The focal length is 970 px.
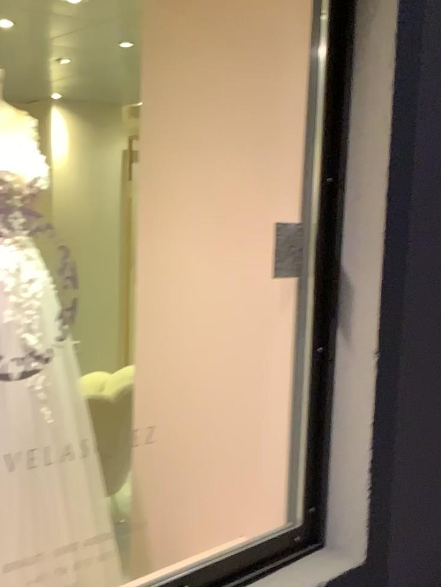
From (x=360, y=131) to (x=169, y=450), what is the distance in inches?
45.3

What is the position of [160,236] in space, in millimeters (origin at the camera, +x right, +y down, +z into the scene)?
(-192, -180, 3121)

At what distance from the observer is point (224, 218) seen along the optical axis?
2953 millimetres

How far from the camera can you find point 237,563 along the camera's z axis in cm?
255

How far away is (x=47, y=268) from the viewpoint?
1955mm

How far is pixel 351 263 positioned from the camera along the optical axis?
280 centimetres

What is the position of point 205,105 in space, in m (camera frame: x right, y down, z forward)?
(-0.05, -0.57, 2.98)

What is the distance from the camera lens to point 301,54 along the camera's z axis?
9.11 feet

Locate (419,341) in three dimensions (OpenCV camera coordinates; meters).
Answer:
(0.61, 0.15, 3.00)

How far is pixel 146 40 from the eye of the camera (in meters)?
3.15

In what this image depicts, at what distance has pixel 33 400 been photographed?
2.33 meters

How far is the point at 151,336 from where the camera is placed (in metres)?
3.17

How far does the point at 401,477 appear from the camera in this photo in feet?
9.63
